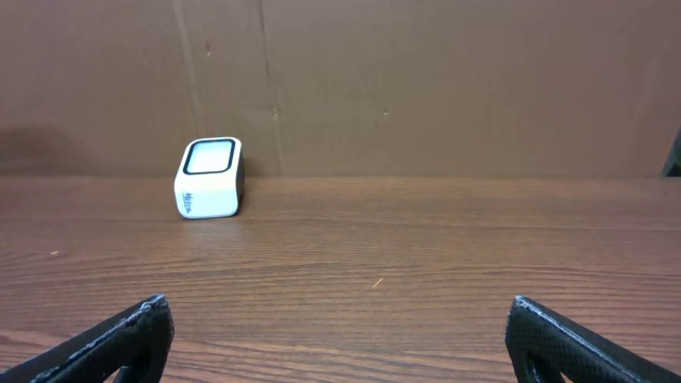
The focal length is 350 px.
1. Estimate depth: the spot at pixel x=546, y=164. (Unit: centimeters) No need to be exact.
61 cm
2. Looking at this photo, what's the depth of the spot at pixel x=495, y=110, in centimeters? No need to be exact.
58 cm
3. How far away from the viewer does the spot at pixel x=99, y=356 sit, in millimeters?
68 mm
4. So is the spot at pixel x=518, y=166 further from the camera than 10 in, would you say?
Yes
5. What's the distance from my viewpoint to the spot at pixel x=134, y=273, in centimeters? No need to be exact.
41 cm
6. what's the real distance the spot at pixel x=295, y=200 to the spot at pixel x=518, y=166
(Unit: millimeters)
404 mm
